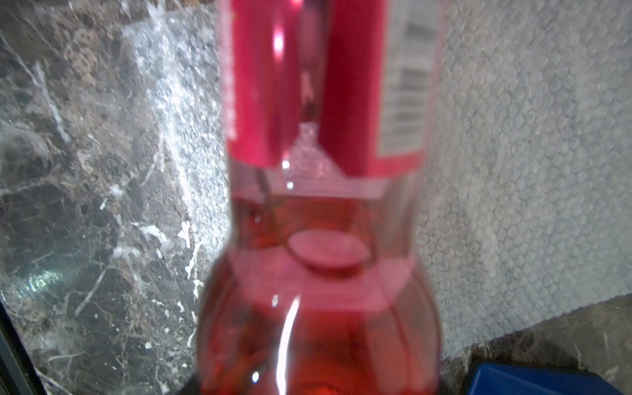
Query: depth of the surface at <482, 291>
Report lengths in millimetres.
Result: Depth: 204 mm.
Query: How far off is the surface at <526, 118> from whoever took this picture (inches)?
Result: Close to 7.1 in.
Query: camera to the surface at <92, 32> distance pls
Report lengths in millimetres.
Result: Around 141 mm.
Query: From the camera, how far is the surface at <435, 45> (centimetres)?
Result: It's roughly 16.2 cm from the lens.
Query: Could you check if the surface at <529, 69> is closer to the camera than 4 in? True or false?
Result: False
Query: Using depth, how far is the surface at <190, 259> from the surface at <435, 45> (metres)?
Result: Straight line: 0.238 m.
